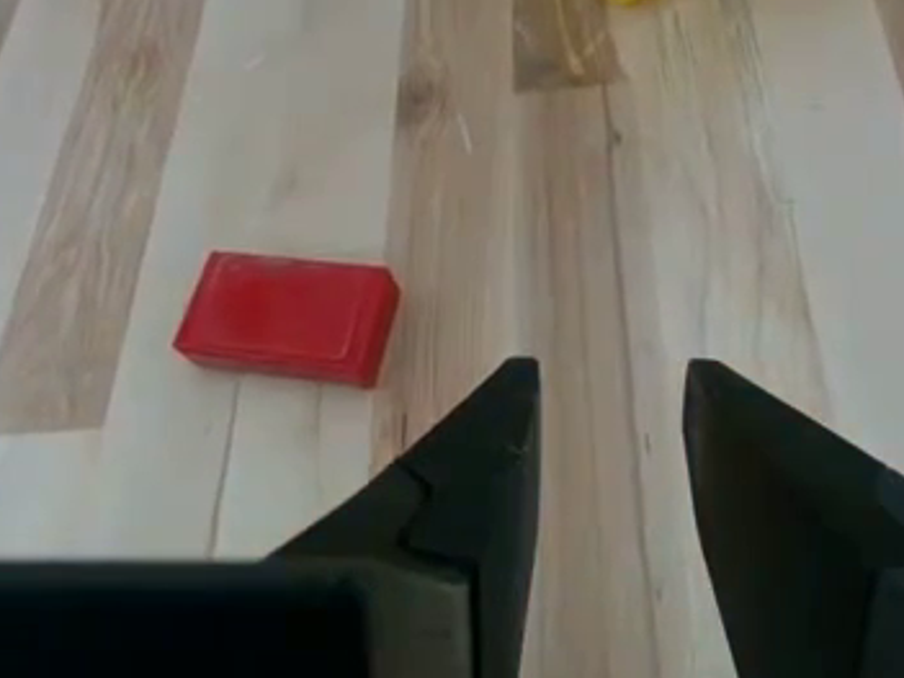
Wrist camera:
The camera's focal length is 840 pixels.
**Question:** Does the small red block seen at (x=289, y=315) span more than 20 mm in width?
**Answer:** Yep.

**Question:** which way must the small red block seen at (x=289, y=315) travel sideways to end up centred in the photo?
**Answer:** right

